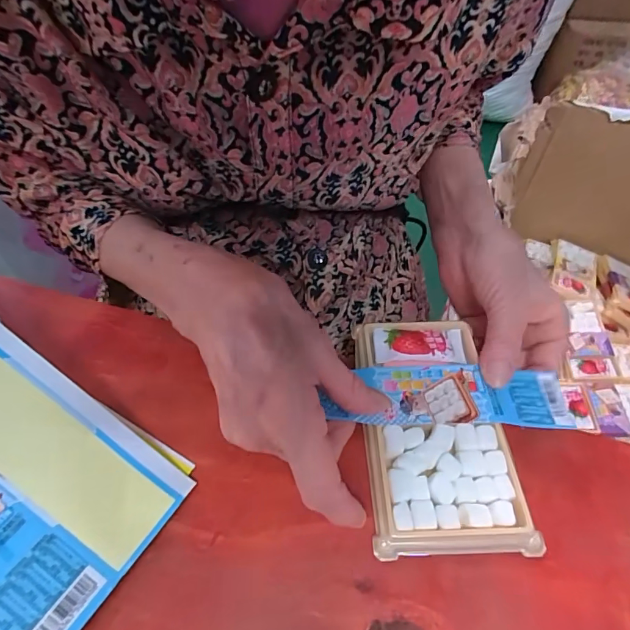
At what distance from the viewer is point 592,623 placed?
0.184m

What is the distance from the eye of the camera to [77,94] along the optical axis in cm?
22.7

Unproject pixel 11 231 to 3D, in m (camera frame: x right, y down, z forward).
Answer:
(-0.349, -0.097, 0.476)

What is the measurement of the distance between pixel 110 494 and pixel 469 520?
6.90 inches

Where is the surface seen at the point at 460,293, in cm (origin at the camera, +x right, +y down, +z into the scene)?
(10.1, -1.5, 28.7)

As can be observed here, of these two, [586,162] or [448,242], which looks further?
[586,162]

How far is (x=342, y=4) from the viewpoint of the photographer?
0.182 metres

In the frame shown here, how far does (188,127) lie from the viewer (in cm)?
22.8

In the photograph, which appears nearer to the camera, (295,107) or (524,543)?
(524,543)

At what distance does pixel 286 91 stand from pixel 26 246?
1.404 ft

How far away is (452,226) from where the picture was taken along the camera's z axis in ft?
0.922

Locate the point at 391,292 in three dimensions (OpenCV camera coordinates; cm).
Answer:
(6.7, -2.0, 36.3)

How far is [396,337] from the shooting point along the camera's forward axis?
264 millimetres

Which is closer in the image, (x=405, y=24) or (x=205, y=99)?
(x=405, y=24)

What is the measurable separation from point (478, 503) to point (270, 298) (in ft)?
0.469

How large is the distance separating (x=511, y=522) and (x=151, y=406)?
202mm

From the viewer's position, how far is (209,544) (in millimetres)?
203

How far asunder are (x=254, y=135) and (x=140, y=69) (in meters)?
0.064

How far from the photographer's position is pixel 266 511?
209 millimetres

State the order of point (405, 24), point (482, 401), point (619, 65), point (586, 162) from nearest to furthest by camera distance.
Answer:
point (405, 24) < point (482, 401) < point (586, 162) < point (619, 65)

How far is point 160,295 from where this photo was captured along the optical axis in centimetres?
24.0

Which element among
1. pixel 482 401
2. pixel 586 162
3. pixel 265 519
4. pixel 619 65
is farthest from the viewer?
pixel 619 65

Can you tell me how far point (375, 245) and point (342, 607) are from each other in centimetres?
24.8
